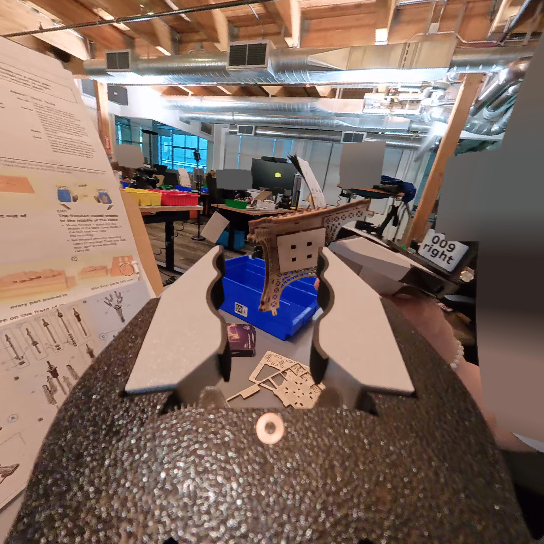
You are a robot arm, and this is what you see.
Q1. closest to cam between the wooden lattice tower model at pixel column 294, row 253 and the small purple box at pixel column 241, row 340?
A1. wooden lattice tower model

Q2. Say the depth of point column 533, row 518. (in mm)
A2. 354

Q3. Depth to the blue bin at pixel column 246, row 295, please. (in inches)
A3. 21.4

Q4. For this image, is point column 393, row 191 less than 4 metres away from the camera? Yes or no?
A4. Yes

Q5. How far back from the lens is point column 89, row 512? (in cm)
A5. 3.9

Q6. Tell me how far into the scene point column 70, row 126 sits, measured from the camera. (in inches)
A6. 14.5

